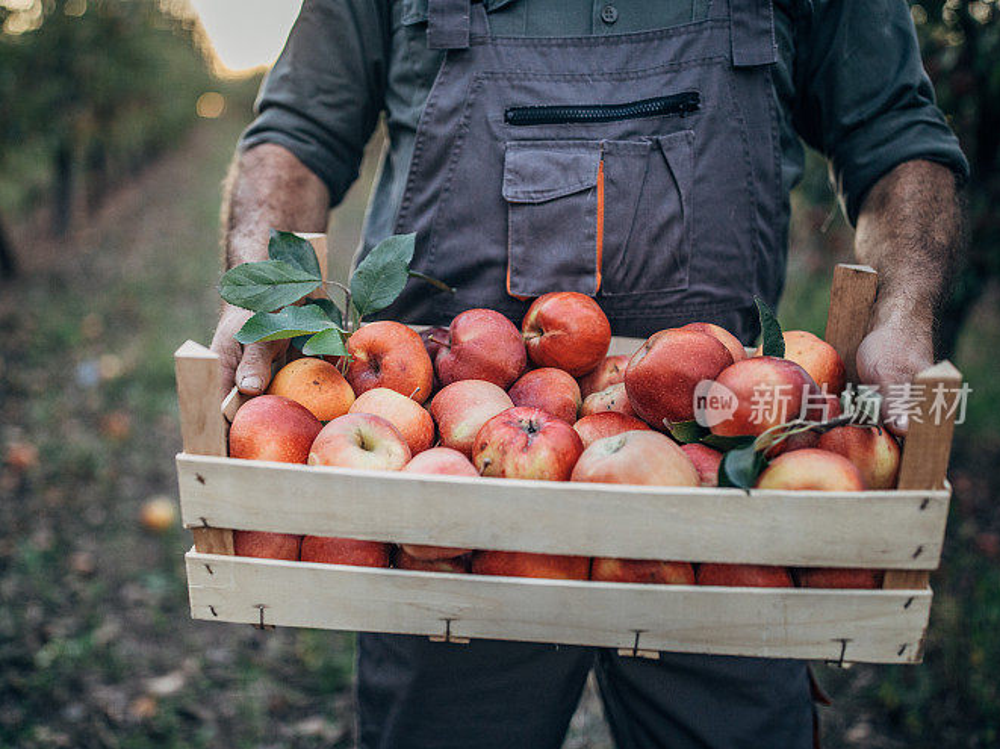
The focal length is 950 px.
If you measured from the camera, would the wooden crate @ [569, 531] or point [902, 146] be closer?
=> wooden crate @ [569, 531]
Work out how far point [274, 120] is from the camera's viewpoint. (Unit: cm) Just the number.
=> 91.8
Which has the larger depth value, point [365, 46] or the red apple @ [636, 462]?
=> point [365, 46]
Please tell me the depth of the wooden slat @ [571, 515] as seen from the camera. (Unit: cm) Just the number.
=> 60.7
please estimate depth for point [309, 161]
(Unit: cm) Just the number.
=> 92.6
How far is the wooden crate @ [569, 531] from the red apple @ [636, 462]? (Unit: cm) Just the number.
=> 6.5
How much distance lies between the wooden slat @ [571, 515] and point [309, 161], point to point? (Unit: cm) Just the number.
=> 49.0
